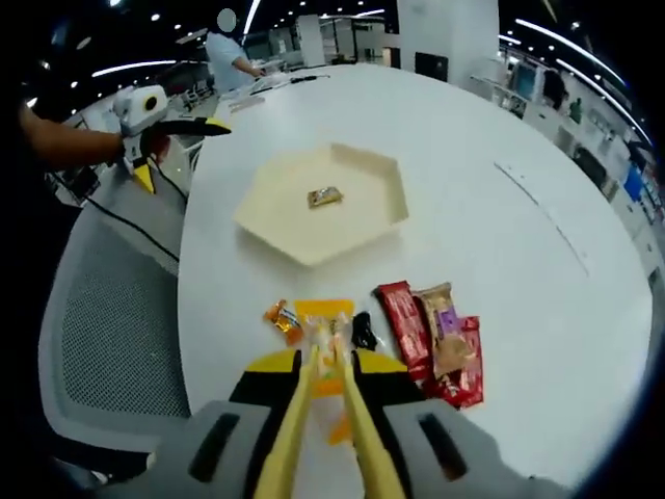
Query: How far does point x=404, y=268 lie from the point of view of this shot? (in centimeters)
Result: 21.6
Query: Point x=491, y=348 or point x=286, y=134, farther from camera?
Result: point x=286, y=134
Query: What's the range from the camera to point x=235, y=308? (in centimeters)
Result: 21.3
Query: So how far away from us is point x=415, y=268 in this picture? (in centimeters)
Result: 21.5
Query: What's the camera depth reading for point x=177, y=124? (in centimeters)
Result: 24.6
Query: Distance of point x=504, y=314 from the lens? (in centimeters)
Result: 16.9
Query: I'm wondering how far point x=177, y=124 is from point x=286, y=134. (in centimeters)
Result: 24.9
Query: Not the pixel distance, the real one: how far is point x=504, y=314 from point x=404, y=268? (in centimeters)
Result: 12.7
